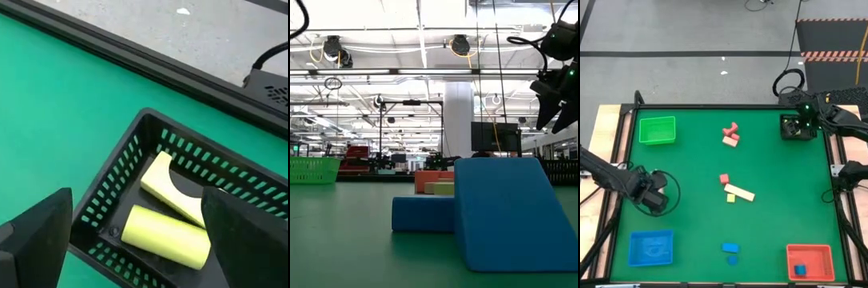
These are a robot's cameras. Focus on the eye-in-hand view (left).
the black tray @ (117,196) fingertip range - 11.6 cm
